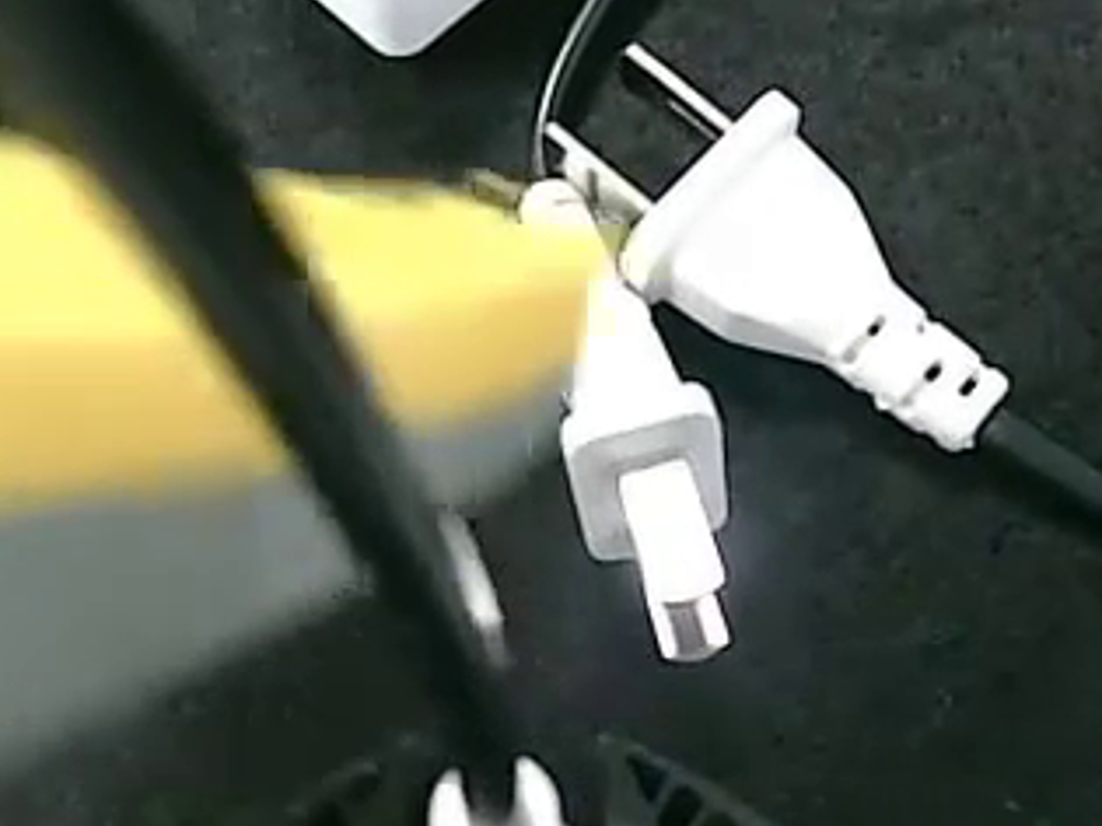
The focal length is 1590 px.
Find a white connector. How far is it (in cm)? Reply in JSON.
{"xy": [757, 246], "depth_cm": 15.5}
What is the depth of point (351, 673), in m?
0.162
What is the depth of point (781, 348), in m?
0.159
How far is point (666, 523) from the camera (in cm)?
14.3
